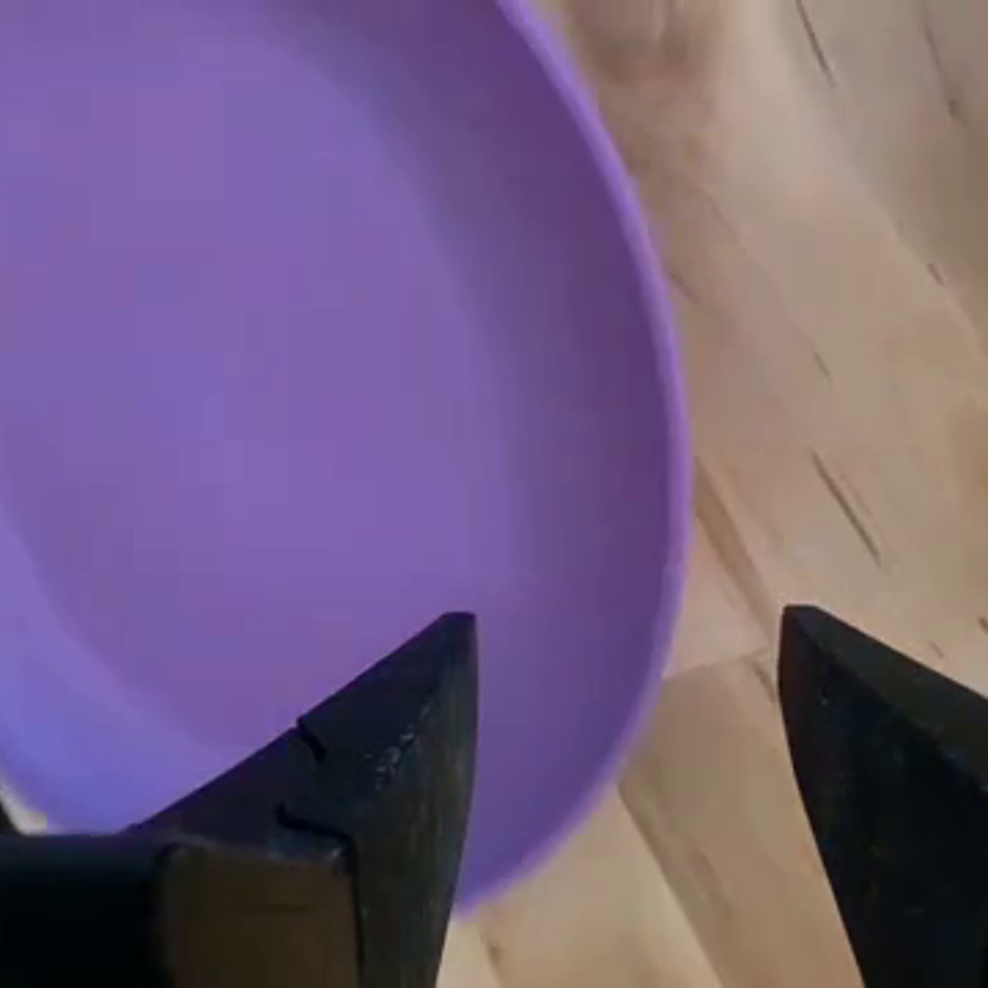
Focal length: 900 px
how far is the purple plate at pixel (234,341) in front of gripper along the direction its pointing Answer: 3.0 in
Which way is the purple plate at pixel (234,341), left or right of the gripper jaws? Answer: left
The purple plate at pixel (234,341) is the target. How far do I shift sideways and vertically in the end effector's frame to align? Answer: 2.8 in left / 0.9 in up
